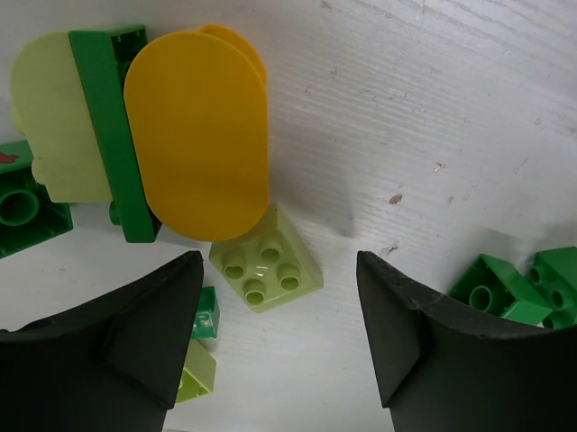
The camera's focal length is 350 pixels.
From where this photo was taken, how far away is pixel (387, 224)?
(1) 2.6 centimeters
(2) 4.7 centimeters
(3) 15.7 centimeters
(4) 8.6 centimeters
(3) 15.7 centimeters
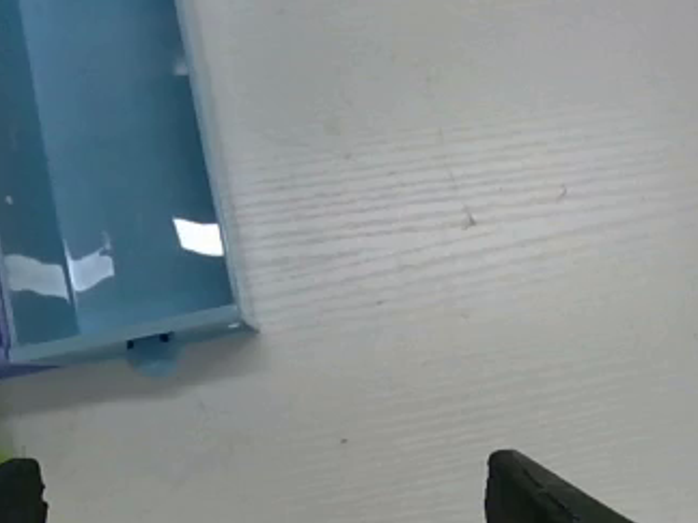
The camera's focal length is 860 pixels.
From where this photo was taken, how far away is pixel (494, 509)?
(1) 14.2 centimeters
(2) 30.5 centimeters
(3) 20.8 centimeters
(1) 14.2 centimeters
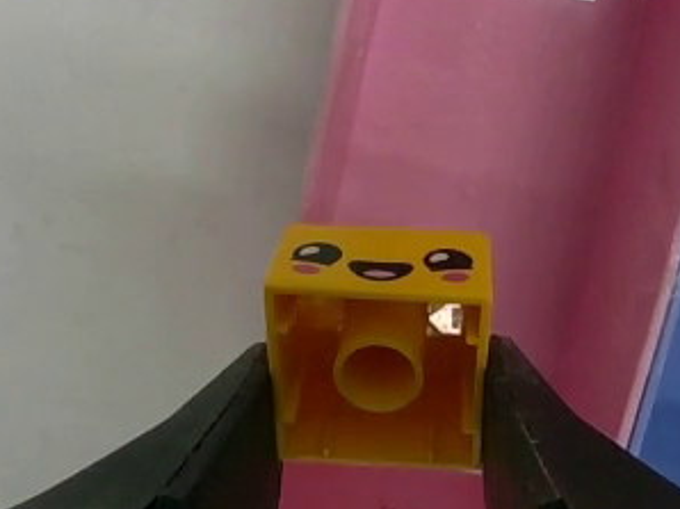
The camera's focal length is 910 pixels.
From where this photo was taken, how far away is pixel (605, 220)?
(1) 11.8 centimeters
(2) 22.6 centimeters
(2) 22.6 centimeters
